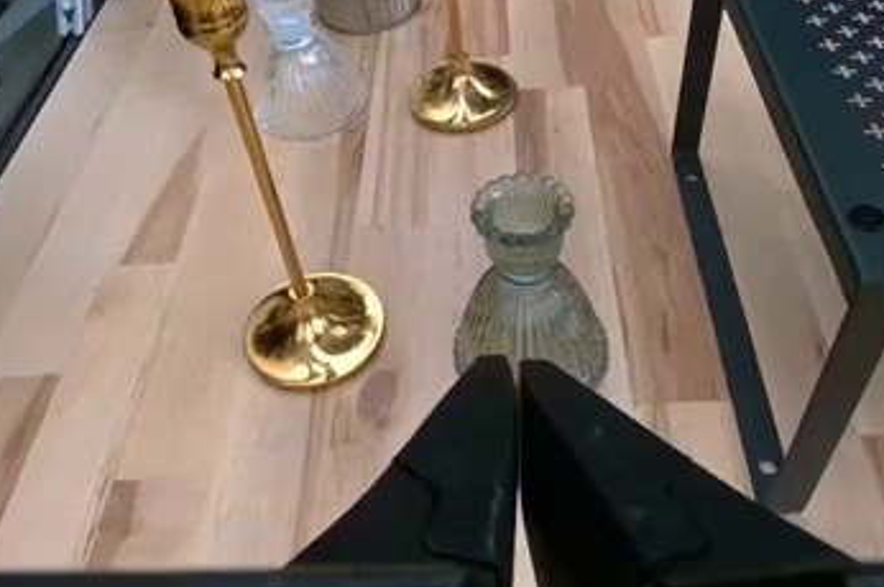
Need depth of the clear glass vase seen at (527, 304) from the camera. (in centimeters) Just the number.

33.7

